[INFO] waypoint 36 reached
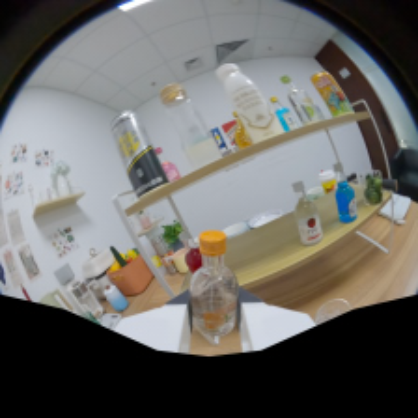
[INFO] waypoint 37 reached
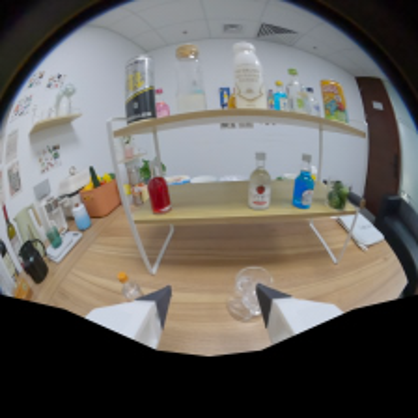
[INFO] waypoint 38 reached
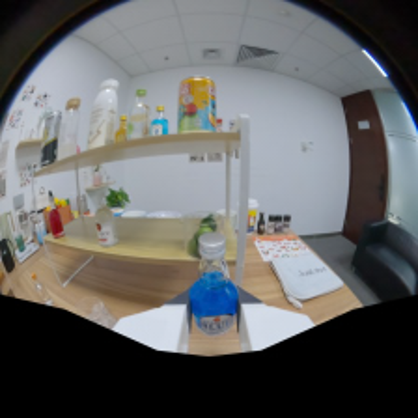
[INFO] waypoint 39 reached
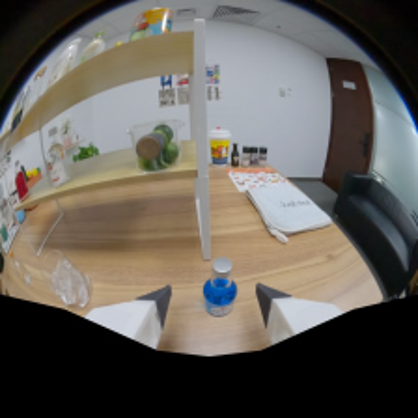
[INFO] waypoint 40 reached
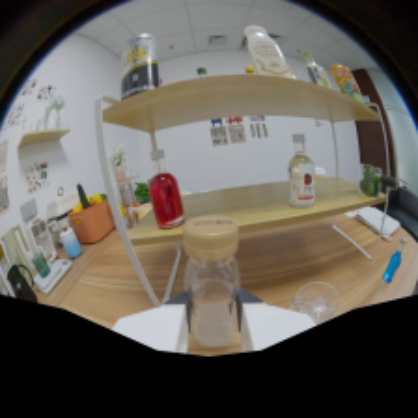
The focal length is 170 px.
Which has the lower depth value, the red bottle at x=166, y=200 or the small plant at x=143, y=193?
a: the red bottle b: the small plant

a

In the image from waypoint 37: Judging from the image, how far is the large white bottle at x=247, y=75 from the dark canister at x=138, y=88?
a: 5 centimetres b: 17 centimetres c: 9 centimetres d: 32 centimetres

b

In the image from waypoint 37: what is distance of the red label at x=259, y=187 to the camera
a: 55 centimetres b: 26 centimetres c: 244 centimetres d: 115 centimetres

b

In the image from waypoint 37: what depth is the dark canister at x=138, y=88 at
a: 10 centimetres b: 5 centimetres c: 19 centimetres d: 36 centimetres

c

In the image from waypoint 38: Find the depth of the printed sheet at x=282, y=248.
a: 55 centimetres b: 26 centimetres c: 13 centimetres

a

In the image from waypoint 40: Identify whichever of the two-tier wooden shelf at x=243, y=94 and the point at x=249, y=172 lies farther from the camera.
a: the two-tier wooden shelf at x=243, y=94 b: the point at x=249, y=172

b

